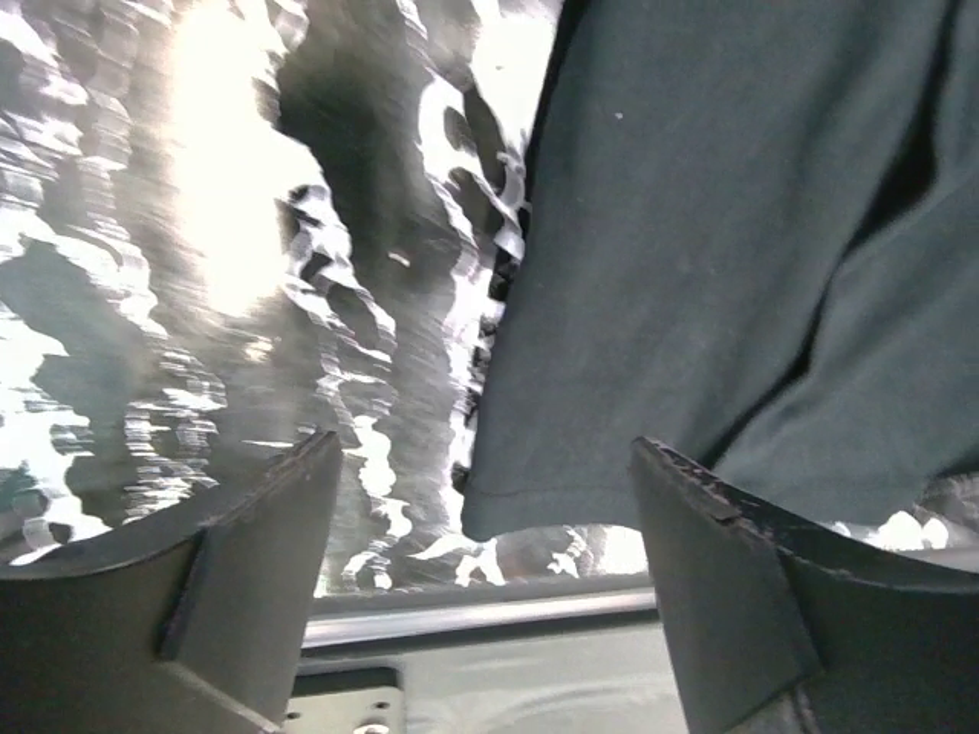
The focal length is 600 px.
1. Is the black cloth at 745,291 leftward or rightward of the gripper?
Right, no doubt.
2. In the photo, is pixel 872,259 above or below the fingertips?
In the photo, pixel 872,259 is above the fingertips.
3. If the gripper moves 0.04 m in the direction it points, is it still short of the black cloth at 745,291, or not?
yes
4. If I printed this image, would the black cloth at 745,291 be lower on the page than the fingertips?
No.
